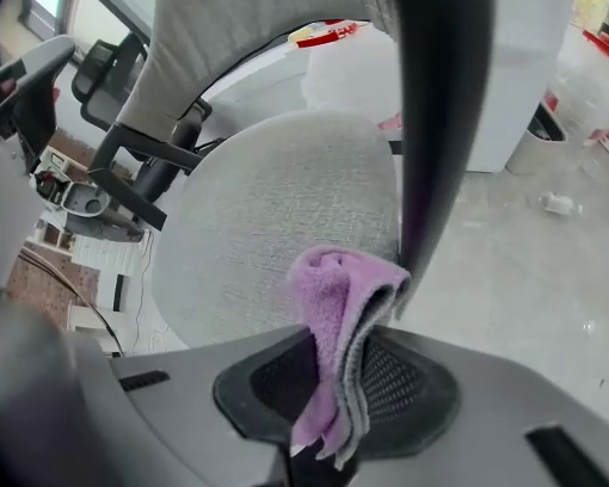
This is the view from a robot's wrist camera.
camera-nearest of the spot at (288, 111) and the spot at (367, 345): The spot at (367, 345).
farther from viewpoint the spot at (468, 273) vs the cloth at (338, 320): The spot at (468, 273).
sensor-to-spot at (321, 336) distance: 9.1 centimeters.
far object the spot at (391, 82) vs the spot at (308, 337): The spot at (391, 82).
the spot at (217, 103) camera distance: 89.8 centimeters.
